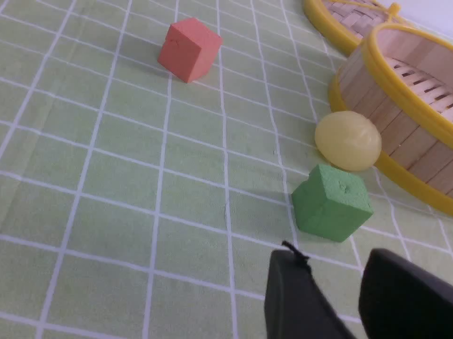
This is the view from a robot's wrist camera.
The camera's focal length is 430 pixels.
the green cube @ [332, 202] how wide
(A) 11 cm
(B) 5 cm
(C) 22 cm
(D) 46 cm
(B)
